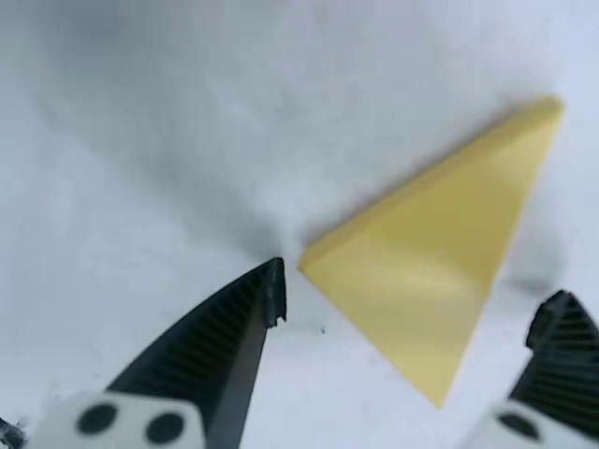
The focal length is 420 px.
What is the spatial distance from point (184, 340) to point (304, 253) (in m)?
0.05

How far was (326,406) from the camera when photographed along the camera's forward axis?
0.544 feet

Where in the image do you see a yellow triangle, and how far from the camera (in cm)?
(440, 271), 12.8 cm

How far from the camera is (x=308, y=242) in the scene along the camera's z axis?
12.9 centimetres

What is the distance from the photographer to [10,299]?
0.16 meters

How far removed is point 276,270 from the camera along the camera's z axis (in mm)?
123

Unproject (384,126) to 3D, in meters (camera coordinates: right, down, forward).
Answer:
(0.019, -0.025, 0.108)

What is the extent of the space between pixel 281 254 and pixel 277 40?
0.06 m

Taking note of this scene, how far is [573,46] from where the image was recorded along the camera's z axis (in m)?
0.09

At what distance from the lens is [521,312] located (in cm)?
13.4

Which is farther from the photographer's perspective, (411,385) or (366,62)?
(411,385)

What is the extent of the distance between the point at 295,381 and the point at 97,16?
0.13 metres

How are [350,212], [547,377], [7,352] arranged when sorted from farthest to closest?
[7,352] → [350,212] → [547,377]

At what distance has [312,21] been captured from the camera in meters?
0.10

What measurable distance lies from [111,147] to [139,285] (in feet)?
0.17

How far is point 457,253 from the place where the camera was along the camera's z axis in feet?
0.41

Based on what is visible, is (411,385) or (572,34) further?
(411,385)

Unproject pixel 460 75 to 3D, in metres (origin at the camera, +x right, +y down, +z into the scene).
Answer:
(0.036, -0.035, 0.100)
